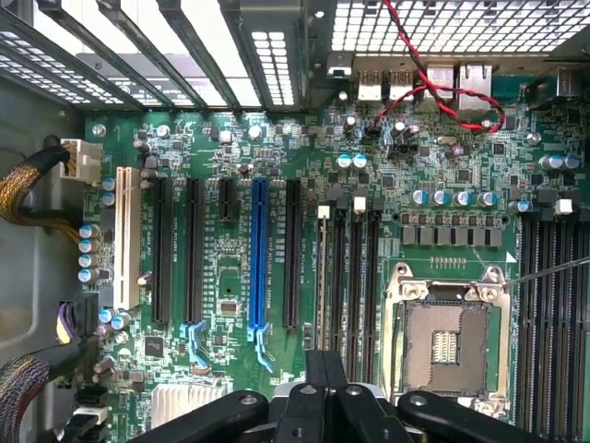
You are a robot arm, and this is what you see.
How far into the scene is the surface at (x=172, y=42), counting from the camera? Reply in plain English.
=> Relative to the camera, the surface at (x=172, y=42) sits at a depth of 14.5 centimetres.
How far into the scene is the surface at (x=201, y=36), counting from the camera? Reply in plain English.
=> Relative to the camera, the surface at (x=201, y=36) sits at a depth of 13.9 centimetres.
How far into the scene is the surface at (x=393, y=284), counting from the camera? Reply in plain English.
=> Relative to the camera, the surface at (x=393, y=284) sits at a depth of 22.4 centimetres.
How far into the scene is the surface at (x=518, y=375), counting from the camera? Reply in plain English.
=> Relative to the camera, the surface at (x=518, y=375) sits at a depth of 22.0 centimetres.
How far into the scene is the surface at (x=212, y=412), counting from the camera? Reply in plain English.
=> Relative to the camera, the surface at (x=212, y=412) sits at a depth of 8.6 centimetres.
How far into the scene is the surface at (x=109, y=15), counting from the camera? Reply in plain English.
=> Relative to the camera, the surface at (x=109, y=15) sits at a depth of 12.4 centimetres.
